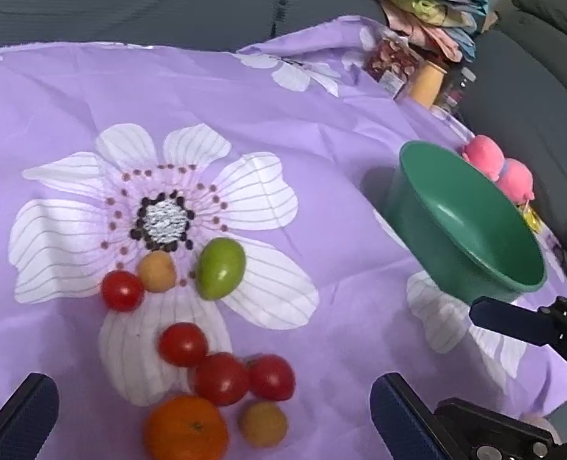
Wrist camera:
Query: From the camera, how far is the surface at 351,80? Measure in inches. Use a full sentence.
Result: In camera coordinates, the surface at 351,80 has a depth of 27.6 in.
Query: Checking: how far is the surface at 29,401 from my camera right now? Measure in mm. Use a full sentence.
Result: In camera coordinates, the surface at 29,401 has a depth of 74 mm.
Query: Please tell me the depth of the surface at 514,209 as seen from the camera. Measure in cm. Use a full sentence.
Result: The distance between the lens and the surface at 514,209 is 40.2 cm.
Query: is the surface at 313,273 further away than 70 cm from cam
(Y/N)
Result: N
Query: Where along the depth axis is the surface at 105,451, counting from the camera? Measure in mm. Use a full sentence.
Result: The surface at 105,451 is at a depth of 137 mm.
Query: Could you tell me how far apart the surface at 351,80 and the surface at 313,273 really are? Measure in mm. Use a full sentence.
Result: In the real scene, the surface at 351,80 and the surface at 313,273 are separated by 540 mm, point to point.
